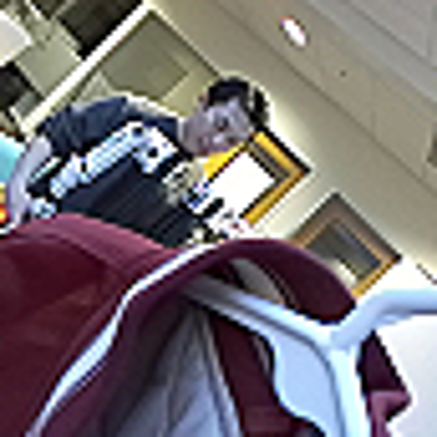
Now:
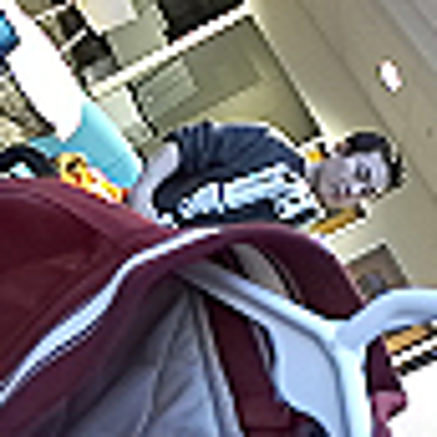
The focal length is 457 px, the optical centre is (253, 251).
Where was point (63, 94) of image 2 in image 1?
out of view
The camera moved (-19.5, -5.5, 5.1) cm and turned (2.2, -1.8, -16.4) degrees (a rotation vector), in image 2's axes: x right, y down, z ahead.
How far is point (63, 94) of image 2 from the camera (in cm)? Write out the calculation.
Match in image 1: out of view, so can't triangulate
Estimated depth ≈ 173.3 cm
